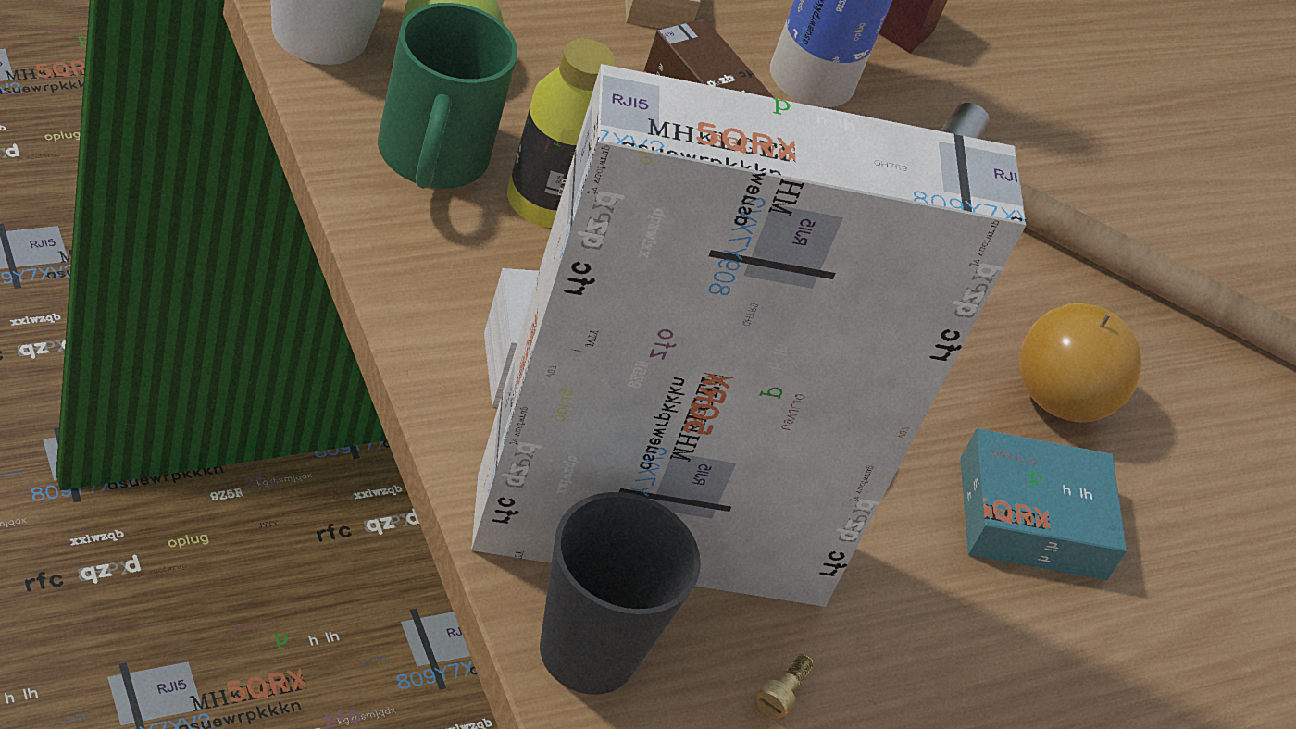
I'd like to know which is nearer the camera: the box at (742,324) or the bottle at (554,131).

the box

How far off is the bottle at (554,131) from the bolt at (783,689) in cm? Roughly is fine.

36 cm

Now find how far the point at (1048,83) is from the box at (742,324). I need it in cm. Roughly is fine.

60 cm

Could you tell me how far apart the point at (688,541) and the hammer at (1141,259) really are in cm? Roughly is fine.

47 cm

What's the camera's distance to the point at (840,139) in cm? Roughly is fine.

98 cm

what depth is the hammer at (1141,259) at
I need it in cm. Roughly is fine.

141 cm

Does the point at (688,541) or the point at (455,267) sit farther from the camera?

the point at (455,267)

